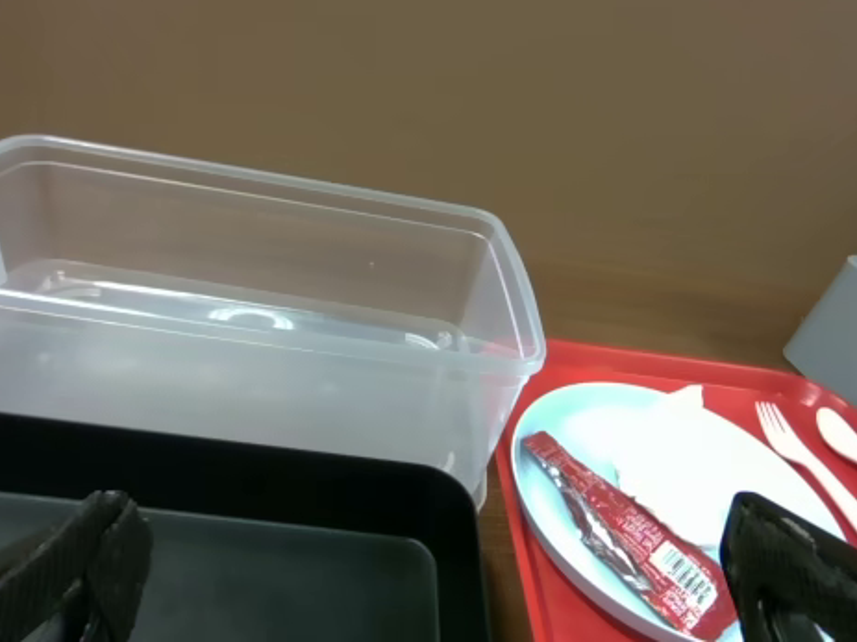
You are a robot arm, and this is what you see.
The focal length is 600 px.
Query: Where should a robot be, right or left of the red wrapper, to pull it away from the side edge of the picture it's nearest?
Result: left
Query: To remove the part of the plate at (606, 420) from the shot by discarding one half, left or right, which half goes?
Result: right
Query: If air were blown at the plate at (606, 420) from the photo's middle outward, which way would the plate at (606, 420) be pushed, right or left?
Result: right
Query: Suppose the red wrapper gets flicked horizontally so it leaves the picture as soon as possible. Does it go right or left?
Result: right
